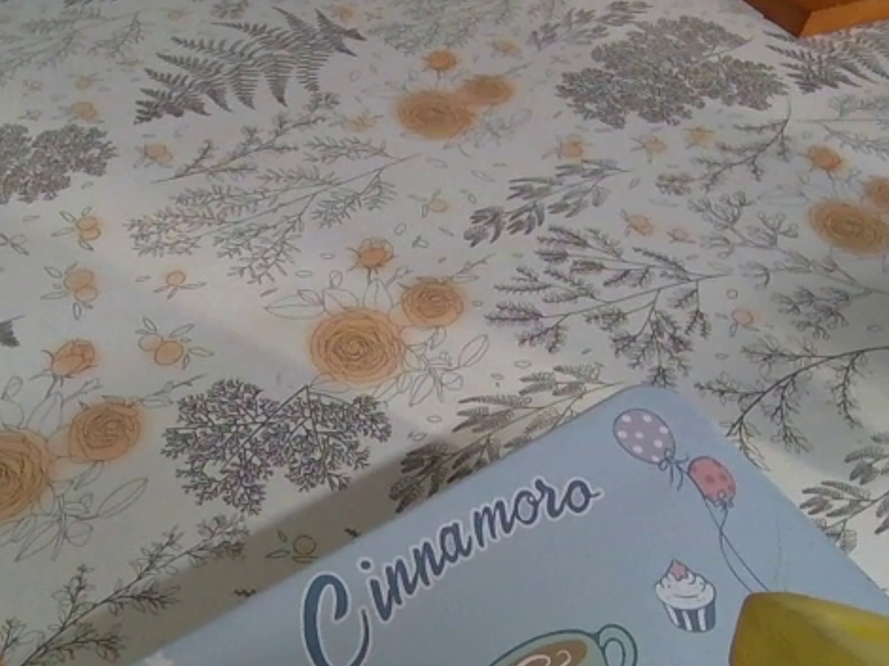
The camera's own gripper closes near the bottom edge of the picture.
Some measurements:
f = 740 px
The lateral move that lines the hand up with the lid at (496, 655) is 3 cm right.
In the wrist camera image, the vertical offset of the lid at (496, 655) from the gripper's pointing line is 6 cm down.
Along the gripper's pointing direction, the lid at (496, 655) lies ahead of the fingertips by 5 cm.
